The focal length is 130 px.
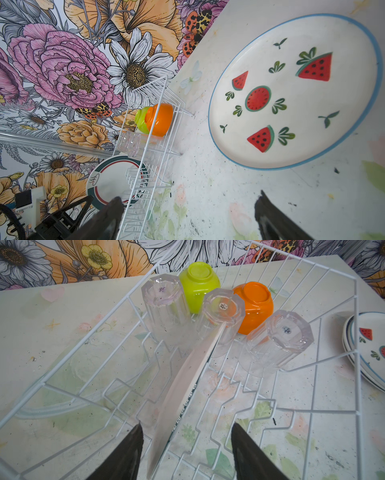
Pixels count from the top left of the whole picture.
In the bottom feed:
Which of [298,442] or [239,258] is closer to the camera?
[298,442]

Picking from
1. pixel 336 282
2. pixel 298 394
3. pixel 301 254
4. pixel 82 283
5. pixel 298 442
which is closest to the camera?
pixel 298 442

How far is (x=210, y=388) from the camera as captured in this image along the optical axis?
0.877 ft

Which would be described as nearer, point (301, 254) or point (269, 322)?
point (269, 322)

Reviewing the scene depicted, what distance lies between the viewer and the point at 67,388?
0.25m

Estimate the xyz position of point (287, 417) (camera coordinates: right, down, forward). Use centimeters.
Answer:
(18.8, 11.0, 25.5)

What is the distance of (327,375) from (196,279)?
341 mm

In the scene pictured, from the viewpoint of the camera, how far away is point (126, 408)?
9.62 inches

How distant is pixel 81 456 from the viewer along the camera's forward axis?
8.38 inches

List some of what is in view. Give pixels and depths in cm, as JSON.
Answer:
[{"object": "lime-green bowl", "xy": [197, 283], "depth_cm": 27.3}, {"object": "orange bowl", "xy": [254, 304], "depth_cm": 26.1}]

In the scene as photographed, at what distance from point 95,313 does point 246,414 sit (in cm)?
38.7

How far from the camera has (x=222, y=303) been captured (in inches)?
7.99

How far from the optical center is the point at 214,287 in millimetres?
282

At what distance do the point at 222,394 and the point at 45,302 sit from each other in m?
0.46

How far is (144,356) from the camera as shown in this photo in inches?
11.23

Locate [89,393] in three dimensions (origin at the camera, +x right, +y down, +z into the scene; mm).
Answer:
(-181, 67, 250)

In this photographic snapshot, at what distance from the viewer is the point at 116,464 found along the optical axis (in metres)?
0.06

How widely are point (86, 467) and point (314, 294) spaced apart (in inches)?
25.39
